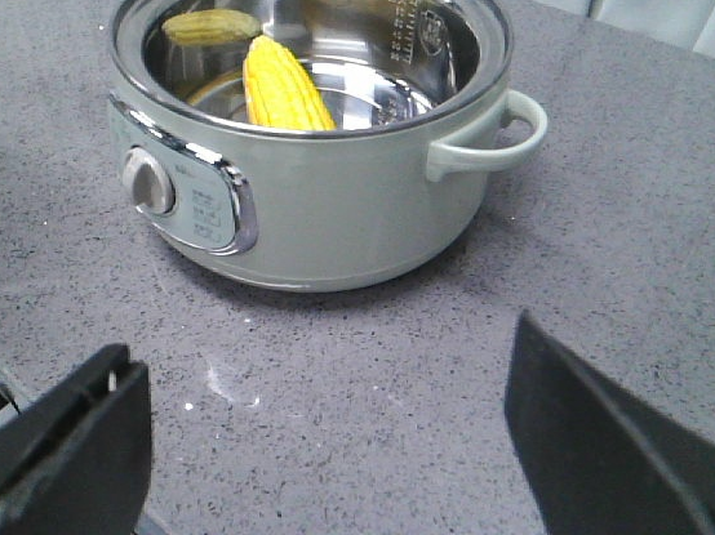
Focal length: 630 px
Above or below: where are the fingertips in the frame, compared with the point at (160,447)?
Above.
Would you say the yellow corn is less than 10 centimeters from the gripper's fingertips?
Nope.
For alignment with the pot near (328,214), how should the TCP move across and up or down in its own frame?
0.4 centimeters to the right; 4.7 centimeters down.
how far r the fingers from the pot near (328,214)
21.7 centimeters.
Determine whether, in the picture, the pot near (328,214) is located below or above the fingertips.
Above.
